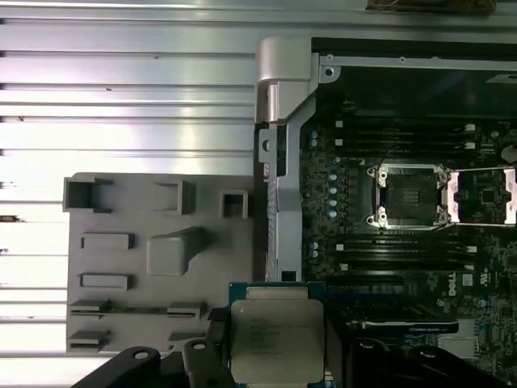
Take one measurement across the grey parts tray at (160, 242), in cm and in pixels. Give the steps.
Actual size ~ 21.4 cm
Edges: (69, 262), (252, 262)
Apparent size = 252 - 69 = 183 px
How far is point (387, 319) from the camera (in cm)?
29.6
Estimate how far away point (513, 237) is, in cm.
36.7
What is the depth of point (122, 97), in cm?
38.3
